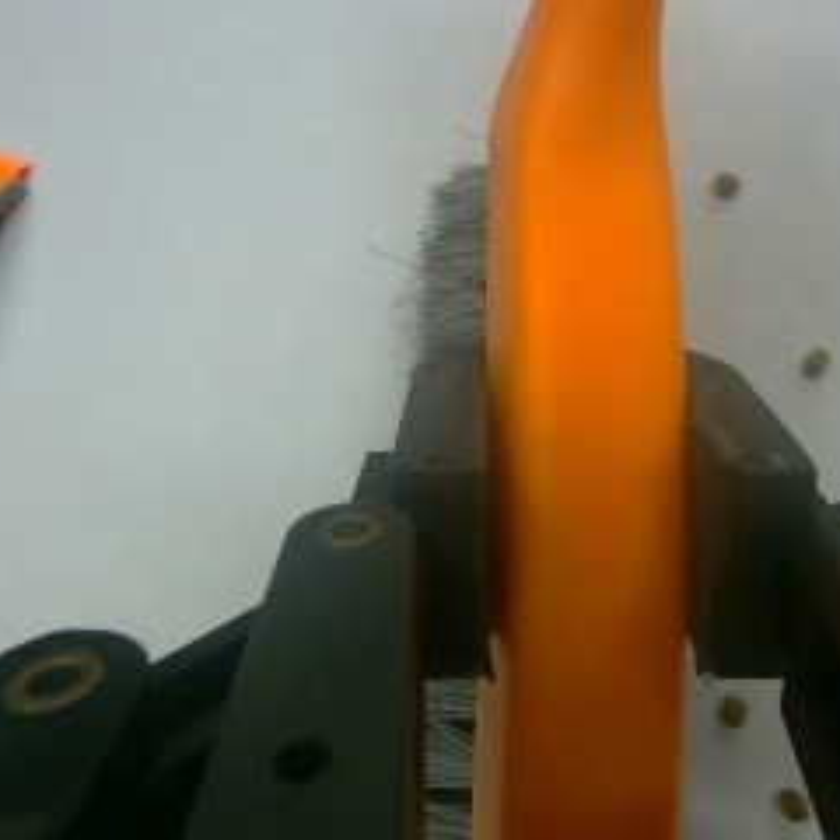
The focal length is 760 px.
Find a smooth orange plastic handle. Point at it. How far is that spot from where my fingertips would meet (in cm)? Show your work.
Where the fingertips would meet: at (572, 478), depth: about 11.2 cm
Smooth orange plastic handle: at (579, 778), depth: about 7.9 cm
Ahead = object depth - fingertip depth = 7.9 - 11.2 = -3.3 cm
Right of the fingertips: about -0.2 cm
Down from the fingertips: about 2.9 cm
Total distance = sqrt(ahead^2 + right^2 + down^2) = sqrt((-3.3)^2 + (-0.2)^2 + 2.9^2) = 4.4 cm
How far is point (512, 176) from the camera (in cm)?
8.1
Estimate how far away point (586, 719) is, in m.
0.080
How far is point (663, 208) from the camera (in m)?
0.081
